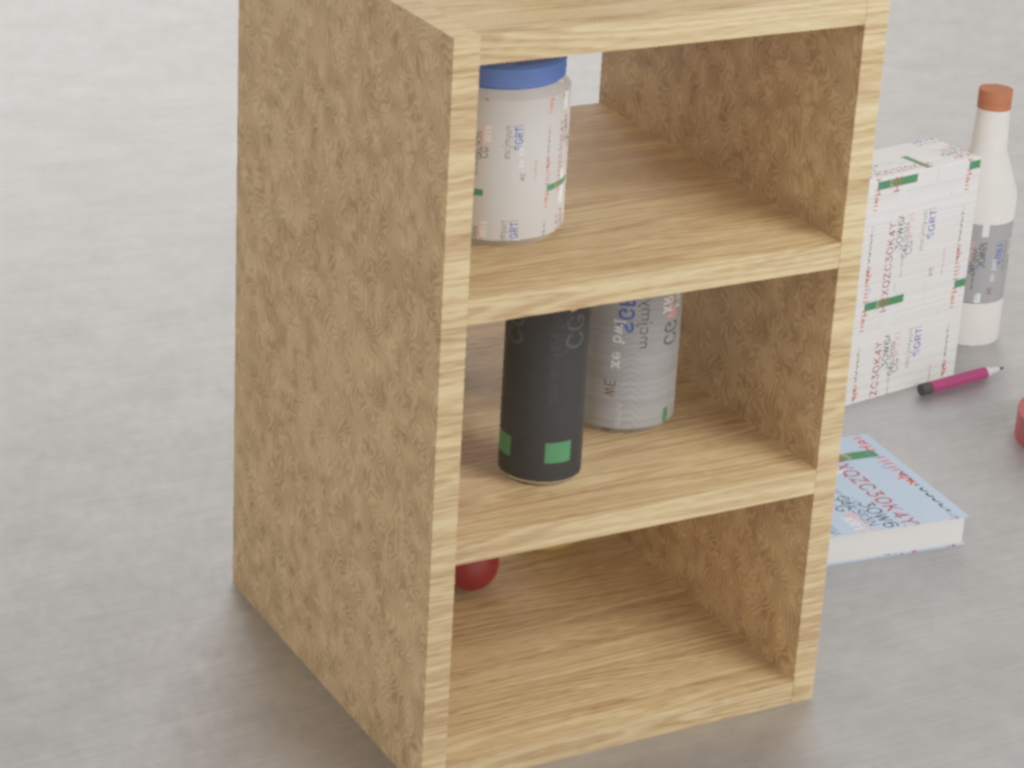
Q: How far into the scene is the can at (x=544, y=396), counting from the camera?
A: Roughly 1.62 meters
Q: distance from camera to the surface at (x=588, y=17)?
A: Roughly 1.49 meters
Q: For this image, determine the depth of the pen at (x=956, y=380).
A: Roughly 2.26 meters
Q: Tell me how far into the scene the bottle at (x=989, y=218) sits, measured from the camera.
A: Roughly 2.31 meters
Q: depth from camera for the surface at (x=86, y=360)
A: Roughly 2.22 meters
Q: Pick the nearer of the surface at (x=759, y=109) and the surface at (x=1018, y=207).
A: The surface at (x=759, y=109)
